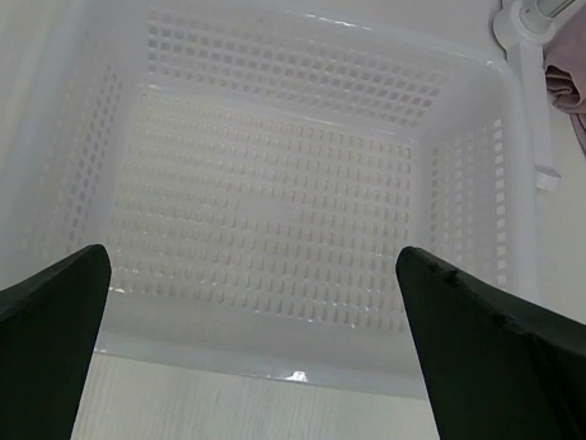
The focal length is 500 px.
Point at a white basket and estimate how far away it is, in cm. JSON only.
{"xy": [254, 148], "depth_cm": 44.1}
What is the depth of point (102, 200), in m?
0.398
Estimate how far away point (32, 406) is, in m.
0.099
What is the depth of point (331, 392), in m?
0.391
